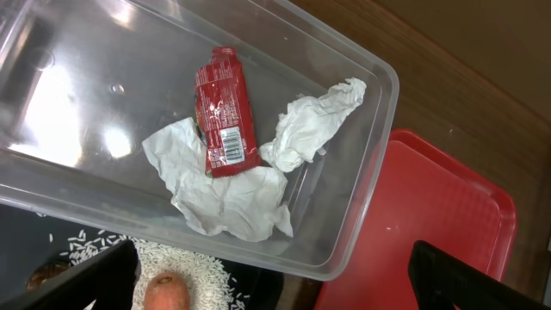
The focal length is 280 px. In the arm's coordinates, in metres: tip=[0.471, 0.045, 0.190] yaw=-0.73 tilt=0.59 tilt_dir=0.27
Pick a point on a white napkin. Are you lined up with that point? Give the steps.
White napkin: pixel (230, 203)
Going straight down, the gripper lands at: (211, 199)
Gap right in the picture ≈ 0.018 m
Gap up in the picture ≈ -0.005 m
Picture right, in the arm's axes = (cos(yaw), sin(yaw)) = (cos(-0.73), sin(-0.73)) = (0.745, -0.667)
Picture up, in the arm's axes = (-sin(yaw), cos(yaw)) = (0.667, 0.745)
Move = gap right × picture right + gap up × picture up = 0.018 × (0.745, -0.667) + (-0.005) × (0.667, 0.745) = (0.010, -0.016) m
Goal = tip + move = (0.471, 0.045) + (0.010, -0.016) = (0.481, 0.029) m
Distance to move = √(0.010² + (-0.016)²) = 0.019 m
Lined up (within 0.02 m)? 0.019 < 0.02, so yes
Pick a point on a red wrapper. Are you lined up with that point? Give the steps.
Red wrapper: pixel (222, 108)
Going straight down, the gripper lands at: (211, 199)
Gap right in the picture ≈ 0.007 m
Gap up in the picture ≈ 0.080 m
Picture right, in the arm's axes = (cos(yaw), sin(yaw)) = (cos(-0.73), sin(-0.73)) = (0.745, -0.667)
Picture up, in the arm's axes = (-sin(yaw), cos(yaw)) = (0.667, 0.745)
Move = gap right × picture right + gap up × picture up = 0.007 × (0.745, -0.667) + 0.080 × (0.667, 0.745) = (0.059, 0.055) m
Goal = tip + move = (0.471, 0.045) + (0.059, 0.055) = (0.530, 0.100) m
Distance to move = √(0.059² + 0.055²) = 0.081 m
Lined up (within 0.02 m)? 0.081 ≥ 0.02, so no
